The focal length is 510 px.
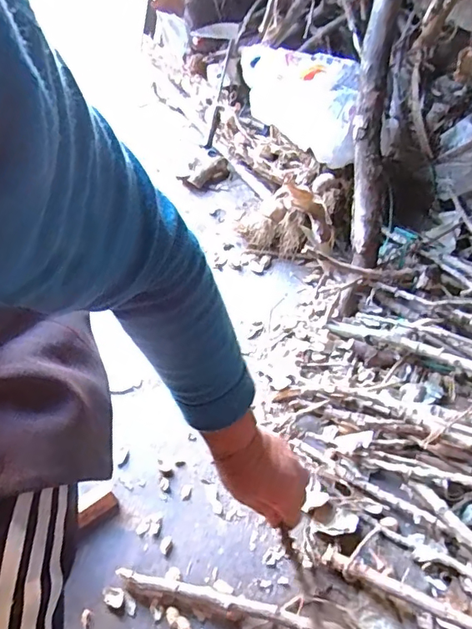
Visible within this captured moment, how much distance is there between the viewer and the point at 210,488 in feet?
2.243

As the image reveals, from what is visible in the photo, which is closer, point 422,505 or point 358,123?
point 422,505

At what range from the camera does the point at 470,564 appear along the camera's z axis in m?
0.582

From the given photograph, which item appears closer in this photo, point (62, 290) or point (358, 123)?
point (62, 290)

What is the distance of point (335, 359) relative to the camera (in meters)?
0.772

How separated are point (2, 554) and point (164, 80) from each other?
1.256 metres

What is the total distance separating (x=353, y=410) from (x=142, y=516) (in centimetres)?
32.2

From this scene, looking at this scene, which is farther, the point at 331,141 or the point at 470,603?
the point at 331,141

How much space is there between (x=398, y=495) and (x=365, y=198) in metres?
0.420

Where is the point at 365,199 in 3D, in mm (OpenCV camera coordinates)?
(195, -173, 761)

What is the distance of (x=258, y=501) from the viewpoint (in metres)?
0.522

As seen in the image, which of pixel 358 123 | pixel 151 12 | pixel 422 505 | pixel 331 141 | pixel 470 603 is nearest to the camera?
pixel 470 603

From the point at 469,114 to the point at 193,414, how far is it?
803mm

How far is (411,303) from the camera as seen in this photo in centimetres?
76.6

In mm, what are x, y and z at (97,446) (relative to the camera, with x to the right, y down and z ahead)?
(-94, 90, 345)

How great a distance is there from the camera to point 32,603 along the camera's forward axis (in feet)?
0.825

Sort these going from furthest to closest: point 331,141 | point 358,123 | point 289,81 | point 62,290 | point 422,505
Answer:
point 289,81 → point 331,141 → point 358,123 → point 422,505 → point 62,290

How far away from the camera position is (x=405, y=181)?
1.010 m

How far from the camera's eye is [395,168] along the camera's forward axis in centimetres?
100.9

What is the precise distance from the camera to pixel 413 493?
2.072ft

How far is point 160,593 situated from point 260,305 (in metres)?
0.454

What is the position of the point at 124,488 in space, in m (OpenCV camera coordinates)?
(-0.152, 0.238, 0.692)

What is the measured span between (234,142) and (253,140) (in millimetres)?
47
